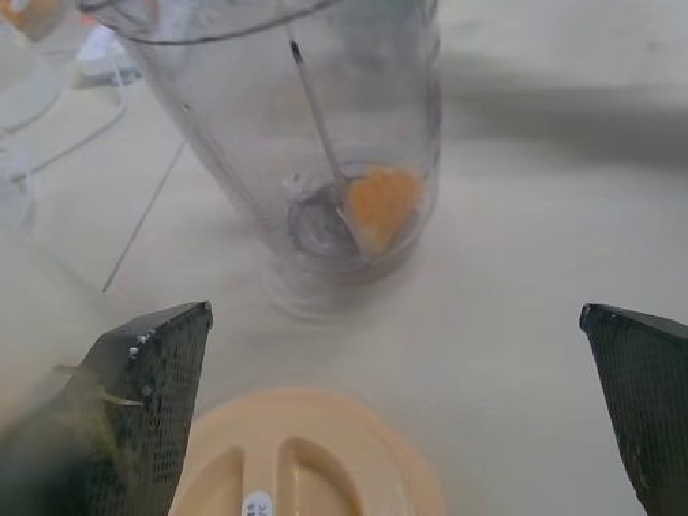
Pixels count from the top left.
<question>Tell me the distance between the lid at 307,497 and the point at 336,236. Measure in millimeters. Return JSON.</question>
<answer>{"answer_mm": 109}</answer>
<question>From this vantage point, how far off is the lid at 307,497? Measure in millimeters. Return JSON.</question>
<answer>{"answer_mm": 206}</answer>
<question>distance camera the point at 313,26
Measure in millimeters. Return JSON.</question>
<answer>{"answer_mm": 165}</answer>
<question>Of the point at 601,346 and the point at 40,324, which is a longer way from the camera? Return JSON.</question>
<answer>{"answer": "point at 40,324"}</answer>
<question>For this image, determine the depth of the point at 340,285. Measure in millimeters. Return JSON.</question>
<answer>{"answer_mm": 291}</answer>
<question>Compared with the point at 624,343, is the point at 124,202 closer to the camera? Return JSON.</question>
<answer>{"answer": false}</answer>
